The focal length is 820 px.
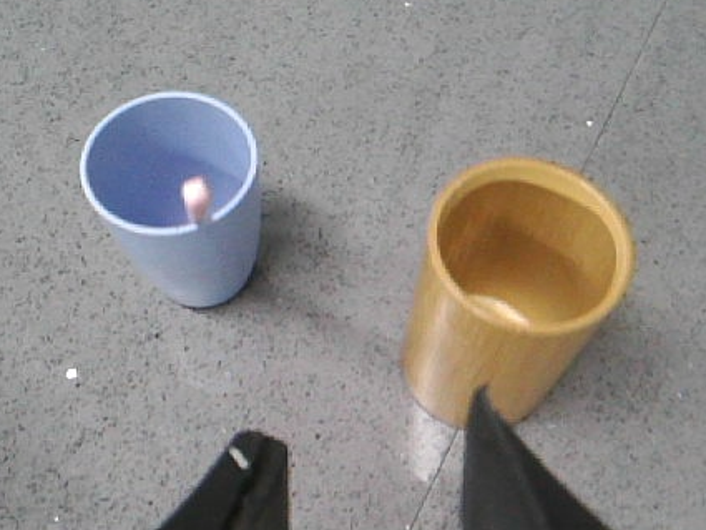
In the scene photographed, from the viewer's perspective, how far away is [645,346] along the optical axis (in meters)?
0.448

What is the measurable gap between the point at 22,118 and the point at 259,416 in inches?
9.67

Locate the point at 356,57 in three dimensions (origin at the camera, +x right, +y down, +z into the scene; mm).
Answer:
(2, -137, 541)

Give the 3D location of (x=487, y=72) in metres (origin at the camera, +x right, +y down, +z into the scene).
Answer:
(0.088, -0.127, 0.538)

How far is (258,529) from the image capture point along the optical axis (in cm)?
9.4

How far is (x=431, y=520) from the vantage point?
15.78 inches

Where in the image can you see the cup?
(180, 221)

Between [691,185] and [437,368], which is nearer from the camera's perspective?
[437,368]

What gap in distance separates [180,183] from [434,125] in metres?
0.171

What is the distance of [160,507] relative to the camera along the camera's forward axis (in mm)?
401

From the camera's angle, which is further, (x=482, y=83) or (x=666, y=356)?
(x=482, y=83)

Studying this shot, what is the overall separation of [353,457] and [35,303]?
0.635 ft

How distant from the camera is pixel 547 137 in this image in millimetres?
514

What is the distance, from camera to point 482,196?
35.3 cm

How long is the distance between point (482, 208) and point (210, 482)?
28.2cm

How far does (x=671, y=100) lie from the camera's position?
0.531 meters

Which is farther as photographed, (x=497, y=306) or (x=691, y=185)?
(x=691, y=185)

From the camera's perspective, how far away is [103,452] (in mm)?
413
